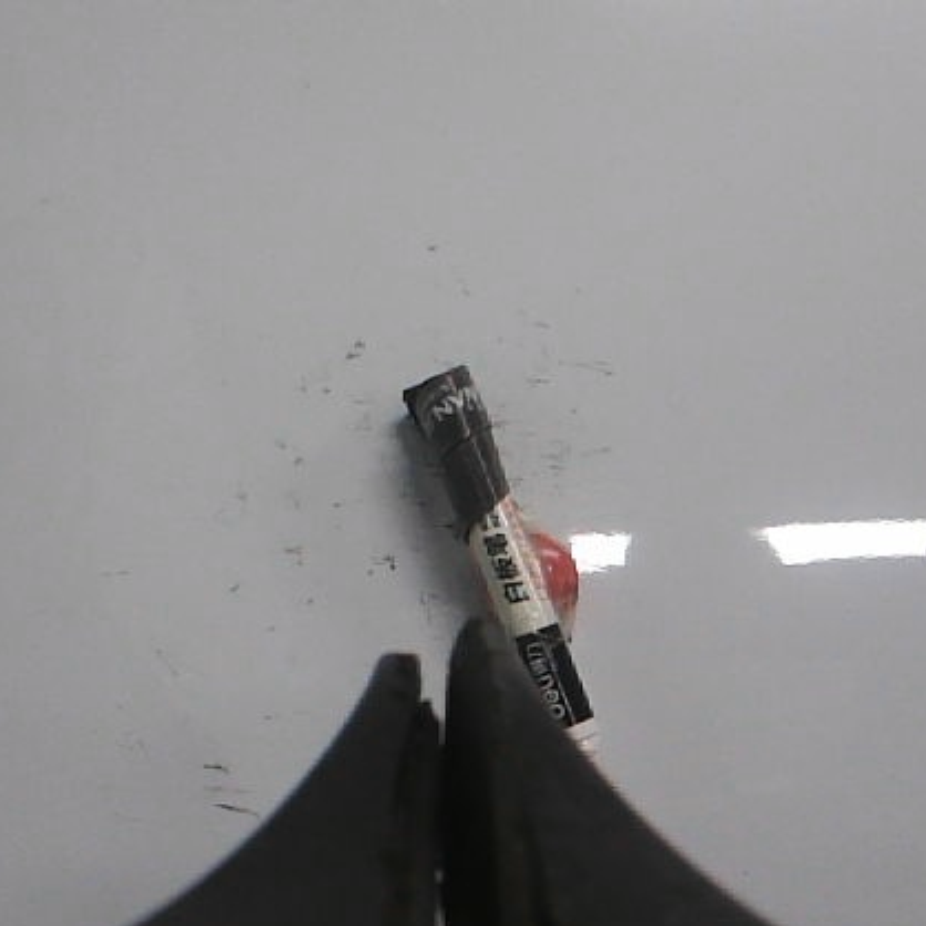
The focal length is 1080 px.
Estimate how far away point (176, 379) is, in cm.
35.1
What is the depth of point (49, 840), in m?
0.332
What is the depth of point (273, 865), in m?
0.077
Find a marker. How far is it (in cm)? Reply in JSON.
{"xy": [444, 404], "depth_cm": 31.6}
